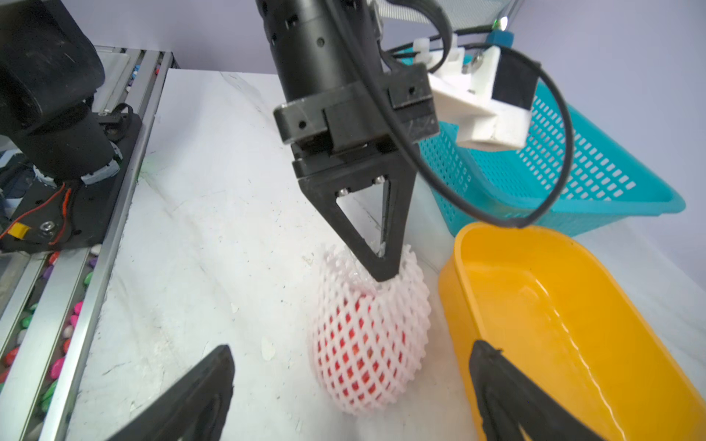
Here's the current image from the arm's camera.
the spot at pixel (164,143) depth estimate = 329 mm
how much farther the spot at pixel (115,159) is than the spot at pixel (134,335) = 87 mm
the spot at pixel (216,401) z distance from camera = 84 mm
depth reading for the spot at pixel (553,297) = 279 mm
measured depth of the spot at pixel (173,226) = 259 mm
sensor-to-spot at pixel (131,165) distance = 295 mm
